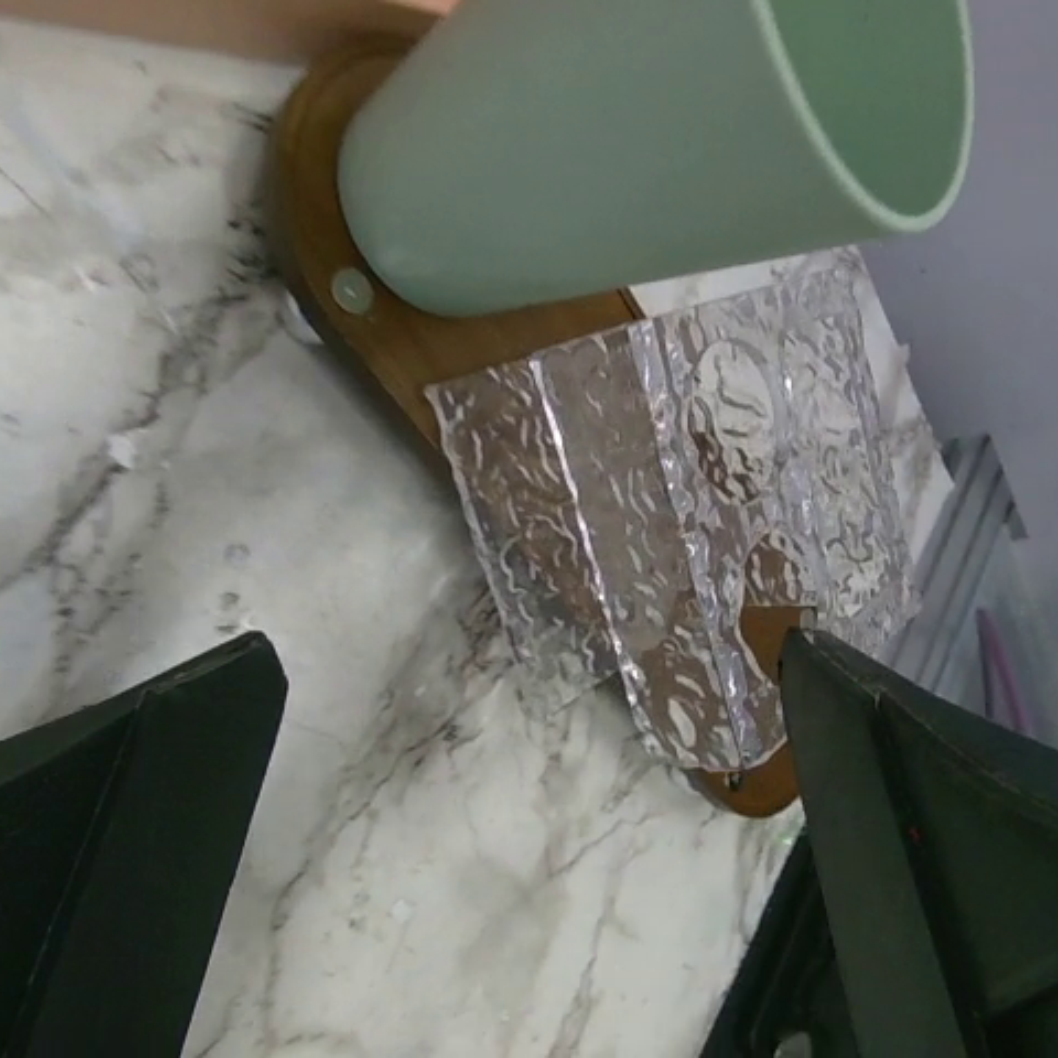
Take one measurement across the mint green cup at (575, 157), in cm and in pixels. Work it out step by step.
Real span ≈ 14.0 cm
Opposite edges: (340, 157), (966, 157)
Span in the image = 966 - 340 = 626 px
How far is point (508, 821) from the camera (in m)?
0.279
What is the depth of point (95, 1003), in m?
0.090
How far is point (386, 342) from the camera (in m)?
0.224
